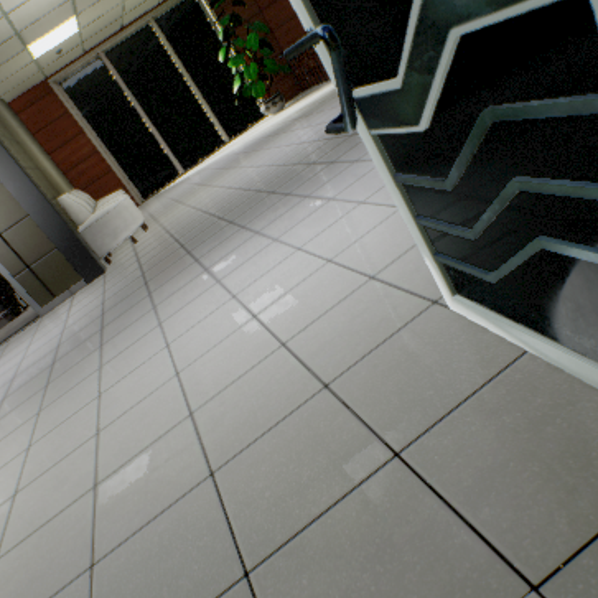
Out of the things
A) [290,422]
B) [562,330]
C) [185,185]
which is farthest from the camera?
[185,185]

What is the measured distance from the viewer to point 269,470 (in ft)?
5.36

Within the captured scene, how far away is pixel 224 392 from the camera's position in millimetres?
2238

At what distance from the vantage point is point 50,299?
22.6ft

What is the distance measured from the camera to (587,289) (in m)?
1.05

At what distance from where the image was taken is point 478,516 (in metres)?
1.12

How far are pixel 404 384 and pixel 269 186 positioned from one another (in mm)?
4222

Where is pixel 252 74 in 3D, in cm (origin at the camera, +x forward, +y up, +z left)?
(1171, 483, 103)

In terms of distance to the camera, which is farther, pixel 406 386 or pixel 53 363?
pixel 53 363

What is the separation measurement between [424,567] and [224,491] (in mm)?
768

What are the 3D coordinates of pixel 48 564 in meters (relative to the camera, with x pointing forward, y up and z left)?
(1.86, -0.98, 0.93)

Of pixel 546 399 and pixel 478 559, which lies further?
pixel 546 399

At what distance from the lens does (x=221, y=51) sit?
1173 cm

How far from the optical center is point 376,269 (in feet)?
8.01

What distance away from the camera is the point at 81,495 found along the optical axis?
7.13 feet

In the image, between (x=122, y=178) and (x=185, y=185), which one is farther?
(x=122, y=178)

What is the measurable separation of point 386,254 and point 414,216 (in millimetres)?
907

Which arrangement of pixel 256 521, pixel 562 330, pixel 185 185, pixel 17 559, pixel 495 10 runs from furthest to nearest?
pixel 185 185, pixel 17 559, pixel 256 521, pixel 562 330, pixel 495 10

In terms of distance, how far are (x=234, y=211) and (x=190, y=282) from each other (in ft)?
5.22

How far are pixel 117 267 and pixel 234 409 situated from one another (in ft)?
17.1

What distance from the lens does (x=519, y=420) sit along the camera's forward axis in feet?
4.19

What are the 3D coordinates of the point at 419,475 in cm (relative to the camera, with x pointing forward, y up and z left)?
(130, -44, -30)

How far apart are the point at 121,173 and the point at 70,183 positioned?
120 centimetres
